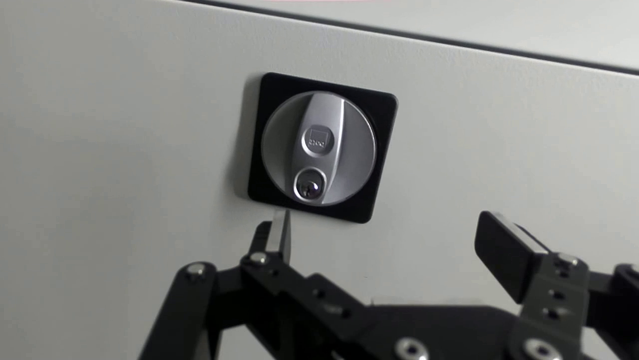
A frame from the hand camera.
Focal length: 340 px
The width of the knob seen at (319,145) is 3.1 in.
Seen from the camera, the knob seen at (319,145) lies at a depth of 8.9 in.
